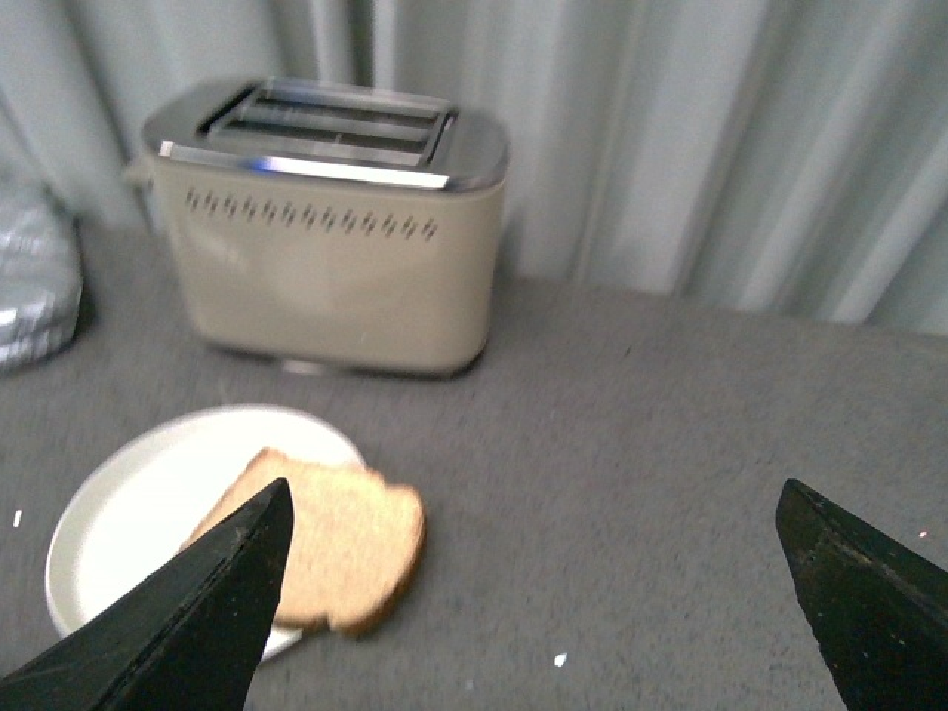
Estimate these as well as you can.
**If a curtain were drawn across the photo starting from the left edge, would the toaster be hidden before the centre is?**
Yes

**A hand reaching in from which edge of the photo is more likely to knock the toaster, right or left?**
Left

